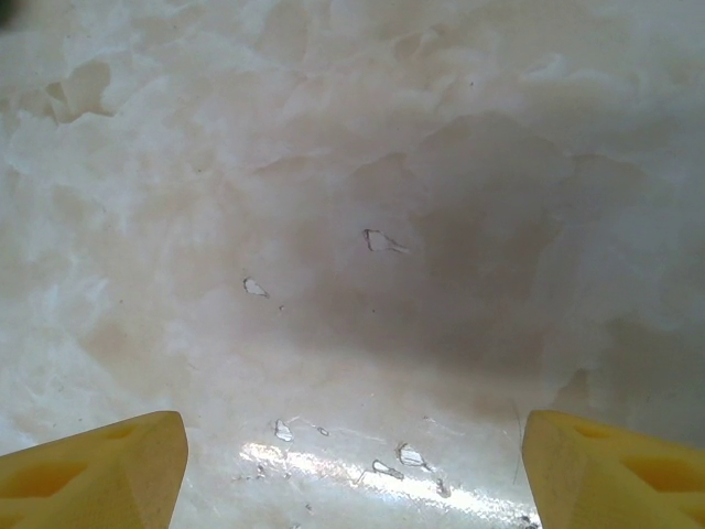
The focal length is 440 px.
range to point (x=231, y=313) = 16.8 cm
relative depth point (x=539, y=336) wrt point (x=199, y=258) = -4.2 cm
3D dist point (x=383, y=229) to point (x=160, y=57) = 12.5 cm
